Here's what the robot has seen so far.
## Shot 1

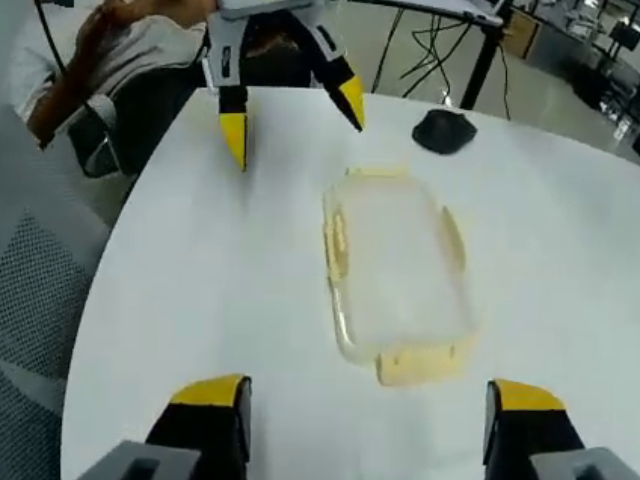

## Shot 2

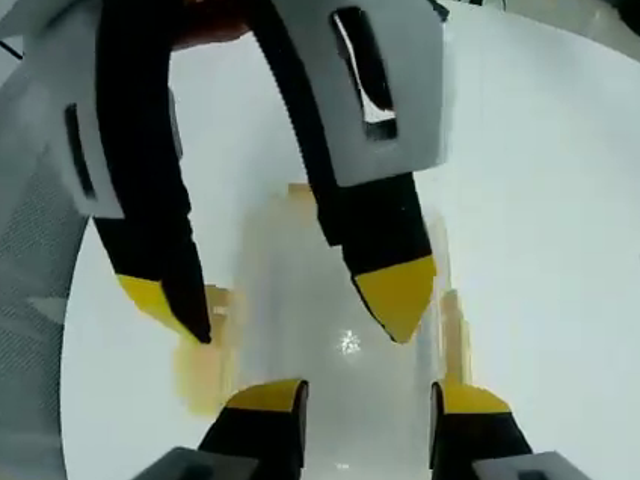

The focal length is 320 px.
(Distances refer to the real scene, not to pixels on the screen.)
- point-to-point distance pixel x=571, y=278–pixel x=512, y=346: 0.084 metres
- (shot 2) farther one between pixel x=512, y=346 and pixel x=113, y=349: pixel x=113, y=349
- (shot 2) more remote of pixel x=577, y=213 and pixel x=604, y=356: pixel x=577, y=213
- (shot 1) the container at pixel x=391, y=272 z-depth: 0.253 metres
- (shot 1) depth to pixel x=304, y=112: 0.391 metres
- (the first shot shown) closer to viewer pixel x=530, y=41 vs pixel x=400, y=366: pixel x=400, y=366
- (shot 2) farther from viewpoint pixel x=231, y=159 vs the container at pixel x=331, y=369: pixel x=231, y=159
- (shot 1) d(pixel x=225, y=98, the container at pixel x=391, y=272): 0.193 metres
